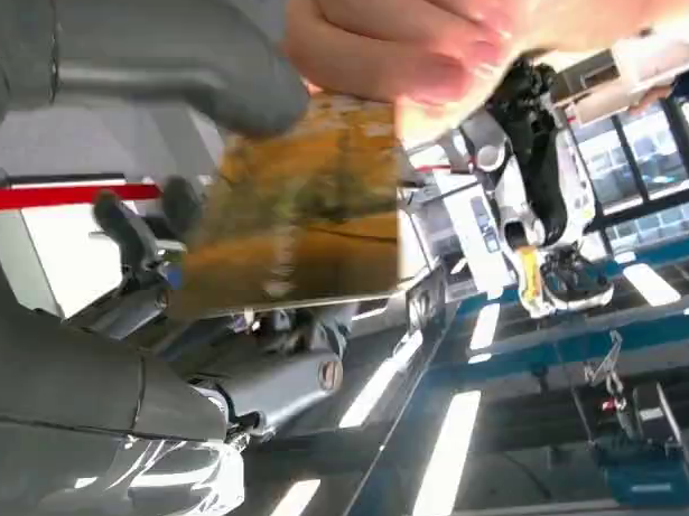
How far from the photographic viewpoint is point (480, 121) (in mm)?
1678

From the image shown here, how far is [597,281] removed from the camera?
194.5 cm

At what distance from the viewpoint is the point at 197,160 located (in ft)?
4.305

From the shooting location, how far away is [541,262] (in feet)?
6.230

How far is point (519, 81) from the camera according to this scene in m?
1.786

